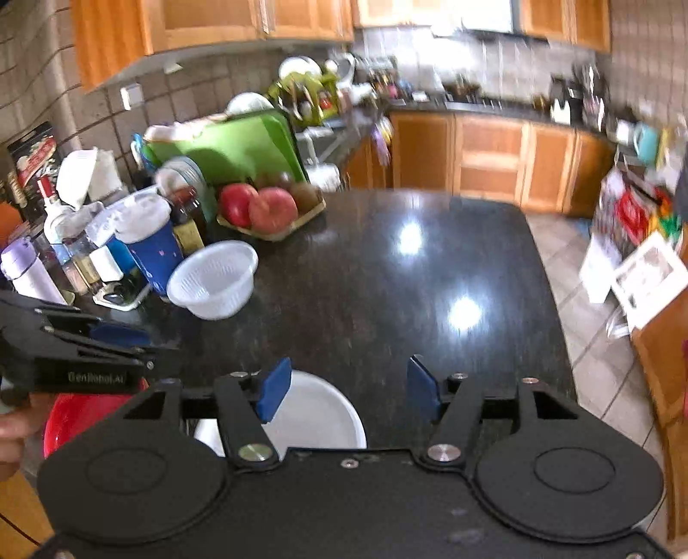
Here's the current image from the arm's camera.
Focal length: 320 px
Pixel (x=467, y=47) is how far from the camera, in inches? 80.7 inches
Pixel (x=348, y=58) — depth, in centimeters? 209.1 centimeters
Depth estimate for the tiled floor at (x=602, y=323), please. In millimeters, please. 1447 millimeters
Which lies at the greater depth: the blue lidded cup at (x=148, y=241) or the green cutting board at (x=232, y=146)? the green cutting board
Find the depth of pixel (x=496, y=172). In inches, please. 87.7 inches
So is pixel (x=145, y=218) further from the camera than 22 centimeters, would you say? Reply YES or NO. YES
